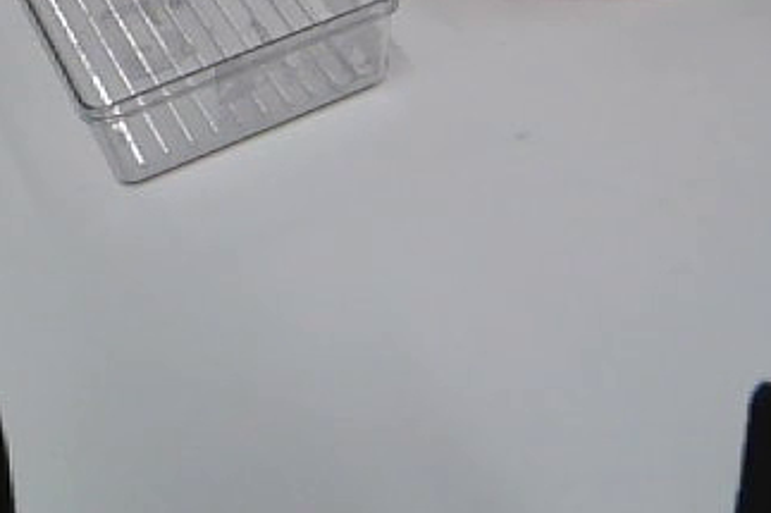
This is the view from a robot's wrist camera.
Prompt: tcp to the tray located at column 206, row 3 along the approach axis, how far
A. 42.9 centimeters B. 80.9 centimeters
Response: A

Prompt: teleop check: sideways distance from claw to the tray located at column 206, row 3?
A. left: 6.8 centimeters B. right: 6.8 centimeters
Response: A

